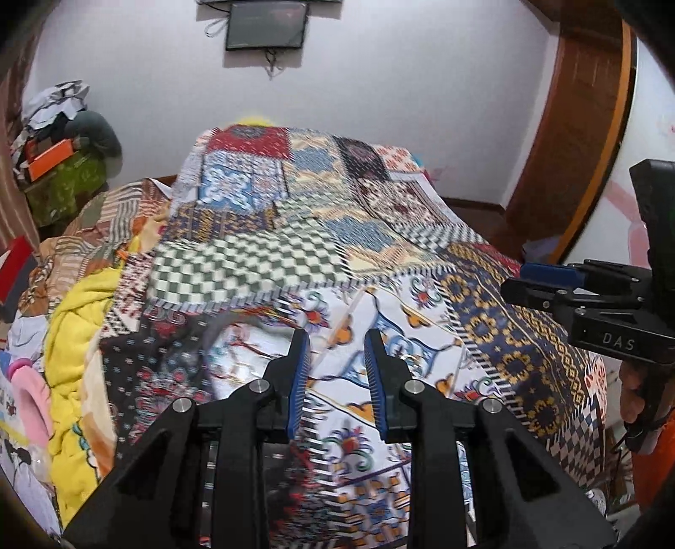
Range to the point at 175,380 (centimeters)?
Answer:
19.7
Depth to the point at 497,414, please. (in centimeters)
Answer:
5.7
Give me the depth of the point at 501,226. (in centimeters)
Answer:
190.1
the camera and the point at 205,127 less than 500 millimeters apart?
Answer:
No
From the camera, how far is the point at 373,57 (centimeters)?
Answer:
106.3
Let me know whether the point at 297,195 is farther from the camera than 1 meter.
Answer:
No
